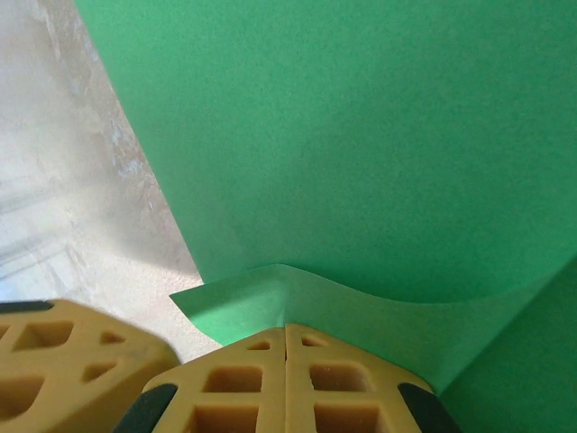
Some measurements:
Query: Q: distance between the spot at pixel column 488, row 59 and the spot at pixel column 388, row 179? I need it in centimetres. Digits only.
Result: 2.2
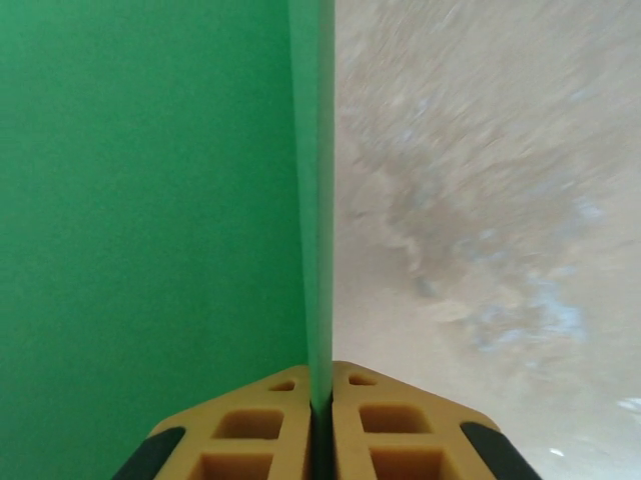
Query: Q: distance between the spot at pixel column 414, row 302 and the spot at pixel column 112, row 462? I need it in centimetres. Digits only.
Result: 12.7
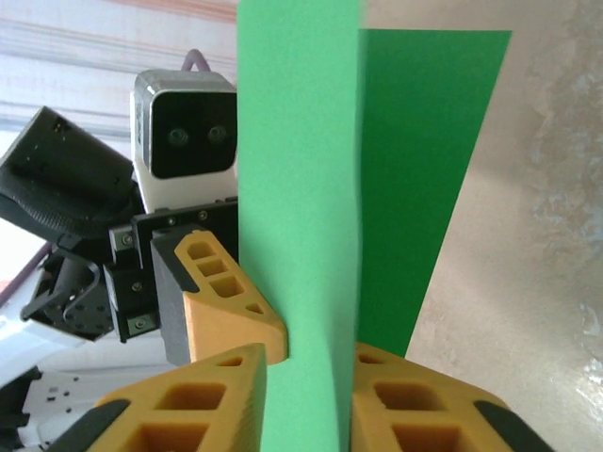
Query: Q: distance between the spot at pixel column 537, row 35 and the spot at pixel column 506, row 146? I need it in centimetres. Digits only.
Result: 6.2
